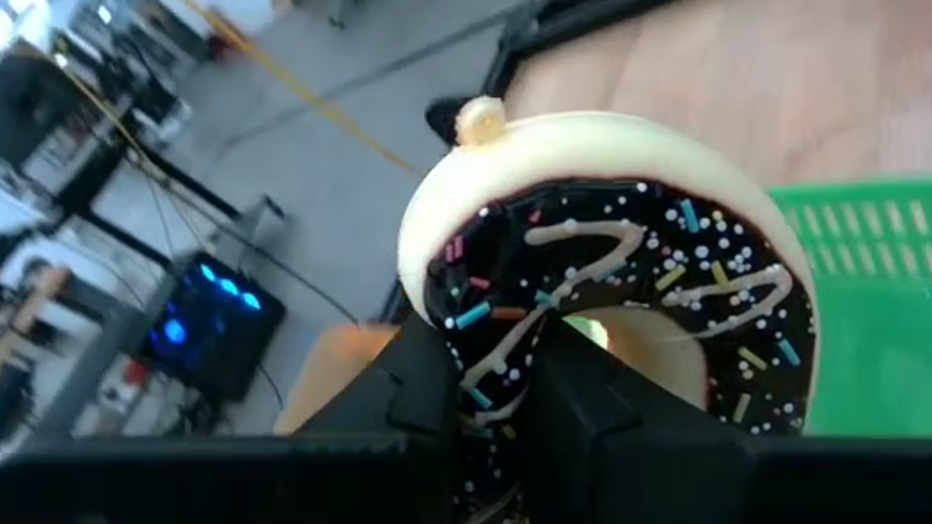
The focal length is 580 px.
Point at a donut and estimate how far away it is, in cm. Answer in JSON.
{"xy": [583, 215], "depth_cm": 8.2}
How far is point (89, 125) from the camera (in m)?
2.759
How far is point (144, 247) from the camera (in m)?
2.865
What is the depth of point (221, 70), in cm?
681.5
